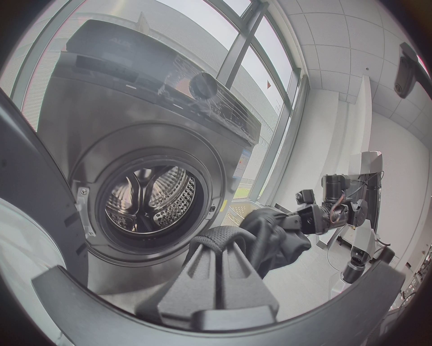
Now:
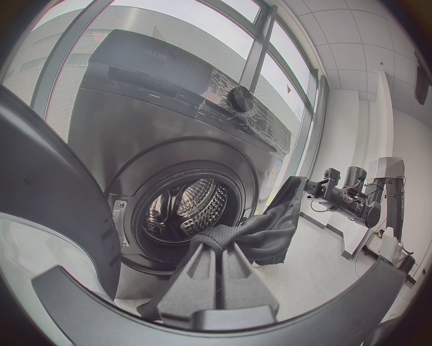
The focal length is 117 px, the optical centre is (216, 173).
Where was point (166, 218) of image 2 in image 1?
[138, 210]
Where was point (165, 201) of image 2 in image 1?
[135, 192]
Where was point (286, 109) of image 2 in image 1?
[264, 104]
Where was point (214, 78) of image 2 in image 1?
[177, 64]
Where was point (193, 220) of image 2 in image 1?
[165, 211]
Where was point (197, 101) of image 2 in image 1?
[156, 86]
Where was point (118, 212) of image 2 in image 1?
[81, 199]
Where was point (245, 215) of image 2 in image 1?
[213, 205]
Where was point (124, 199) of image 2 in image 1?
[87, 185]
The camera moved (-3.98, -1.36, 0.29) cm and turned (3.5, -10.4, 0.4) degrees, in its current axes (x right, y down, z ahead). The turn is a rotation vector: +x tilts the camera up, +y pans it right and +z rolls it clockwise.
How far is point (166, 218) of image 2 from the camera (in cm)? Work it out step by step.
Same point in image 1: (138, 210)
Lens distortion: too large to triangulate
Depth by eye ≈ 56.8 cm
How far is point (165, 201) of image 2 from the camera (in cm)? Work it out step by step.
Same point in image 1: (135, 192)
Lens distortion: too large to triangulate
Depth by eye ≈ 52.8 cm
